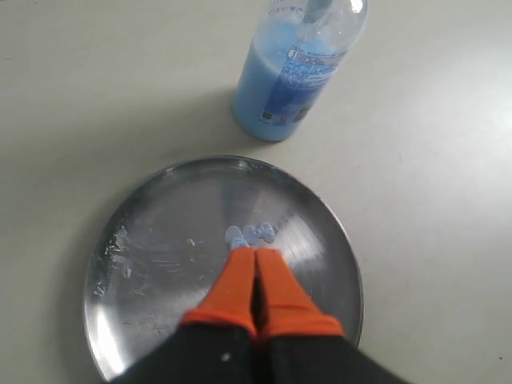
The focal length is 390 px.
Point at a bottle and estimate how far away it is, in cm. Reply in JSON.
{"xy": [292, 72], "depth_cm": 34.8}
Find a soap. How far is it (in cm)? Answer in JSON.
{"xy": [250, 234], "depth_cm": 40.1}
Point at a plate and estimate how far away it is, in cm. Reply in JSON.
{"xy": [145, 273], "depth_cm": 36.2}
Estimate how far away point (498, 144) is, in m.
0.542
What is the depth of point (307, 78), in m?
0.354
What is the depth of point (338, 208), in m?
0.442
